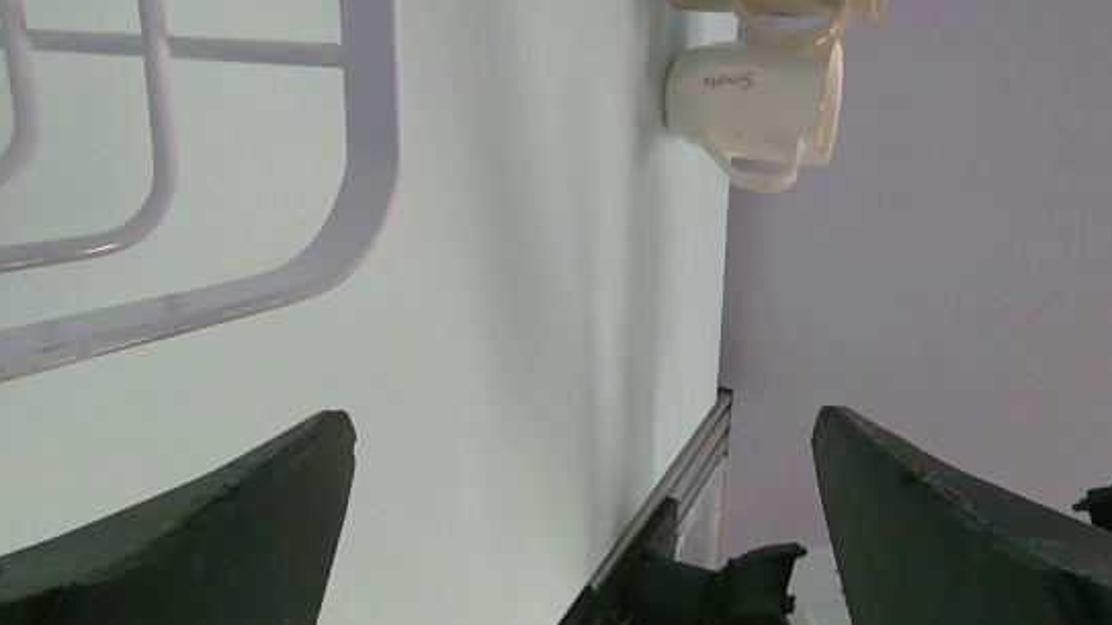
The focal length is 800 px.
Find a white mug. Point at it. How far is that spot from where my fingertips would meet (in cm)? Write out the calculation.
Where the fingertips would meet: pixel (580, 426), depth ≈ 14.9 cm
White mug: pixel (740, 99), depth ≈ 53.6 cm
Forward = object depth - fingertip depth = 53.6 - 14.9 = 38.7 cm
Right of the fingertips ≈ 10.2 cm
Down from the fingertips ≈ -17.2 cm
Distance = √(forward² + right² + down²) = √(38.7² + 10.2² + (-17.2)²) = 43.6 cm
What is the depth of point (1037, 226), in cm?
72.1
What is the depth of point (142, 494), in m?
0.215
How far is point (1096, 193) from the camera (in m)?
0.694
